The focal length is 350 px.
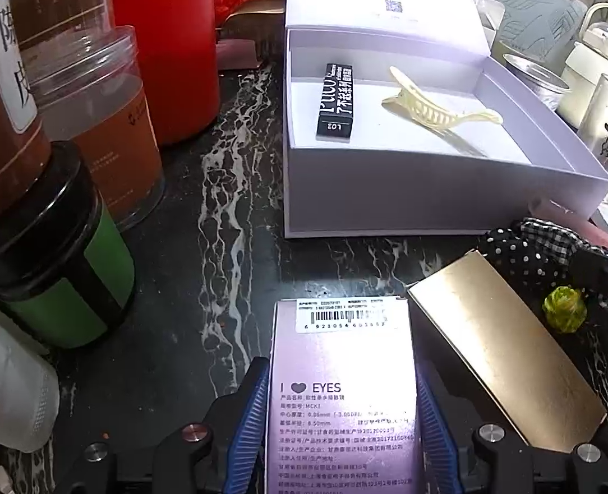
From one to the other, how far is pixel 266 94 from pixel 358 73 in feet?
0.32

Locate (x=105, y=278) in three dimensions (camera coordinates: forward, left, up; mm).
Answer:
(136, 89, -12)

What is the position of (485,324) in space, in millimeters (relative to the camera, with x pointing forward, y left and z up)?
(115, -69, -29)

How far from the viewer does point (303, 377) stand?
4.15 inches

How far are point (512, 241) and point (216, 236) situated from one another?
0.16 meters

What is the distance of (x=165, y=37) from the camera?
0.18m

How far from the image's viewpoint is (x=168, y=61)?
195mm

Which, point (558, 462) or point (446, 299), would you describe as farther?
point (446, 299)

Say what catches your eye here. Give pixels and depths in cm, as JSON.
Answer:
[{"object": "table", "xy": [206, 257], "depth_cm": 18.1}, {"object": "metallic gold box", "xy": [506, 355], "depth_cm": 10.7}, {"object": "flat cardboard box", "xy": [345, 419], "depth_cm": 9.5}]

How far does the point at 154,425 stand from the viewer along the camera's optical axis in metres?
0.12

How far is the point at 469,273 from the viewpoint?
0.13m

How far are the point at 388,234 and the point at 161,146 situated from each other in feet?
0.59

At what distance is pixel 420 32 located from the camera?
0.29 m

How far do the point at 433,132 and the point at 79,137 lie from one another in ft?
0.84

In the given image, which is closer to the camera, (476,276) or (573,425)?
(573,425)

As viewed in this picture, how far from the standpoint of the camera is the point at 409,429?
0.298 feet

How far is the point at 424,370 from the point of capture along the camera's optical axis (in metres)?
0.10

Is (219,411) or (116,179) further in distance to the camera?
(116,179)
